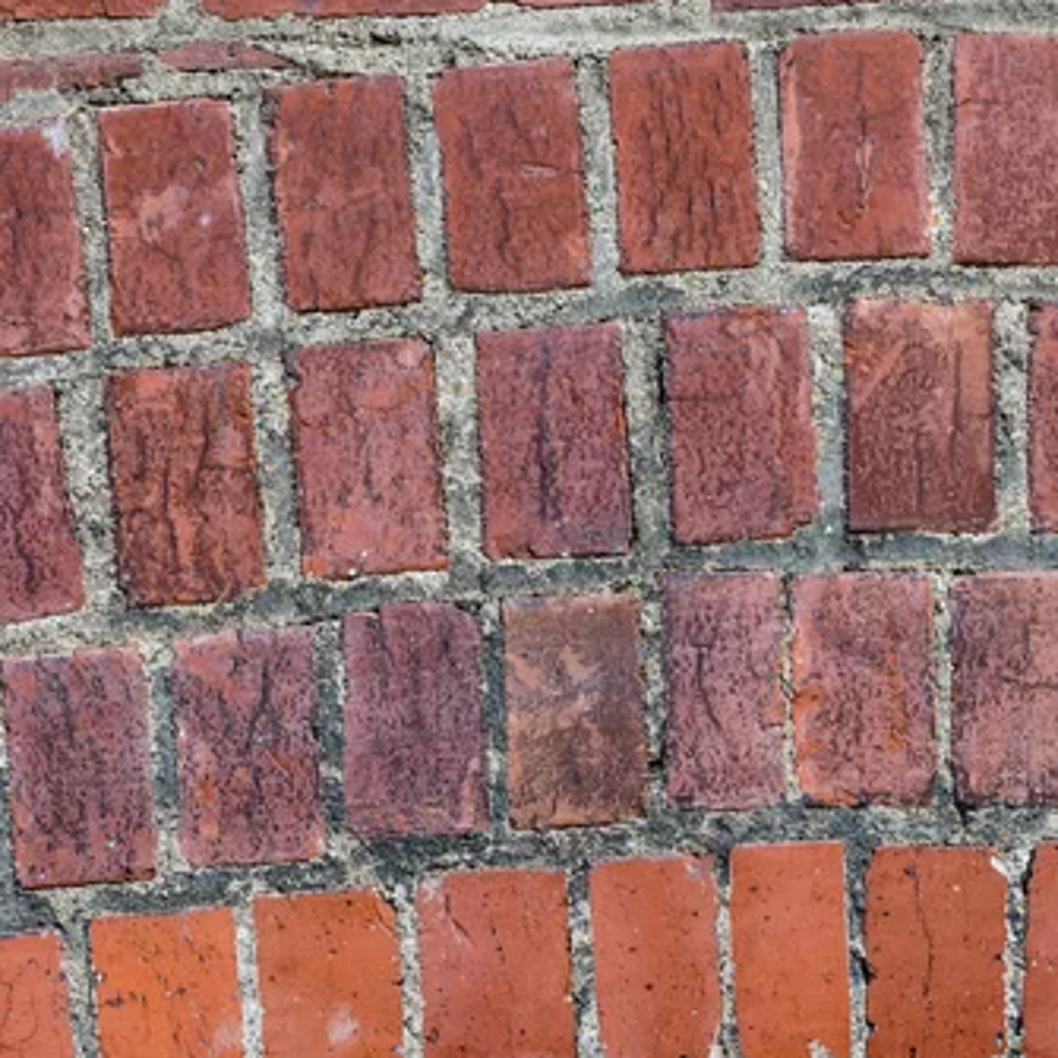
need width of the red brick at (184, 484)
0.2 feet
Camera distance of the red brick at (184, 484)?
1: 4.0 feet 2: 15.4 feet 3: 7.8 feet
1
